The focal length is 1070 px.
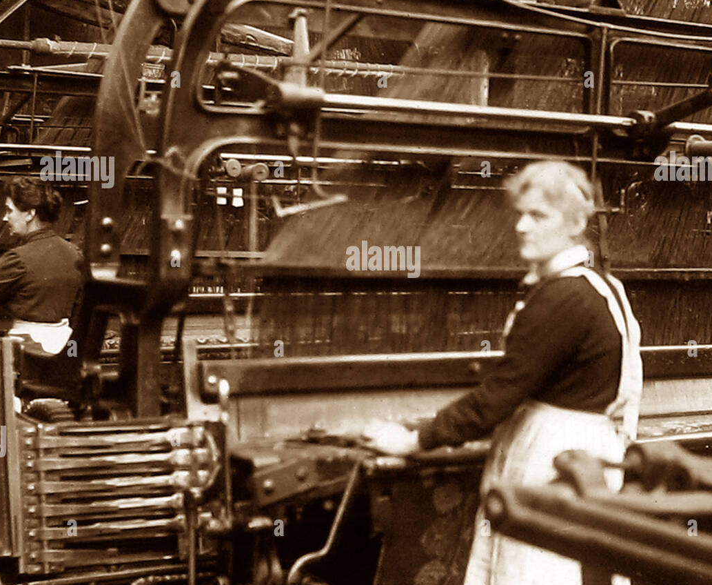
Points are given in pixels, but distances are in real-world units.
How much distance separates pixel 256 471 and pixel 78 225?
3366 mm

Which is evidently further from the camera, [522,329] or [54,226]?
[54,226]

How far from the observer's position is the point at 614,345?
8.13 ft

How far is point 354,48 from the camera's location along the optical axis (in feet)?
16.2

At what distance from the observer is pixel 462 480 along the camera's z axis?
3048 mm

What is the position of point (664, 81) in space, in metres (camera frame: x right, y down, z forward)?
(1.12, -0.76, 3.85)

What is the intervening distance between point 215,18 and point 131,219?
2.55 metres

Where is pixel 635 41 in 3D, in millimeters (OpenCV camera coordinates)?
(919, -823, 3497)

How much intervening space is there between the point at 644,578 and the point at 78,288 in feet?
10.4

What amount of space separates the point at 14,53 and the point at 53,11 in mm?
1376

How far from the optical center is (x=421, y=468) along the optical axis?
2918 mm

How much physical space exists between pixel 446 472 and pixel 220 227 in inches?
37.3

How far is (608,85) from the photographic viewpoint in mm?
3505

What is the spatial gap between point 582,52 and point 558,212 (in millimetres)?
1187

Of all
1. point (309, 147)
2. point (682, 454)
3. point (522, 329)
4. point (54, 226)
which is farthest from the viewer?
point (54, 226)

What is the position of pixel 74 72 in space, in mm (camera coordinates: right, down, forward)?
(-1299, -1015, 4987)

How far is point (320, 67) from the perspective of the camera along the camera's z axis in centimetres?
279

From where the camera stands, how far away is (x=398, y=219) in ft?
10.7

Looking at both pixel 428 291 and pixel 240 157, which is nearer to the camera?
pixel 428 291

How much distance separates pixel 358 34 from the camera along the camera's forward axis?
311 centimetres

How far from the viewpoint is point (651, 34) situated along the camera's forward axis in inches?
138

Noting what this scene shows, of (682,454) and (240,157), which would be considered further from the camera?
(240,157)

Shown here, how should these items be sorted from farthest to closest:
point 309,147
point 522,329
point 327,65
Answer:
1. point 327,65
2. point 309,147
3. point 522,329
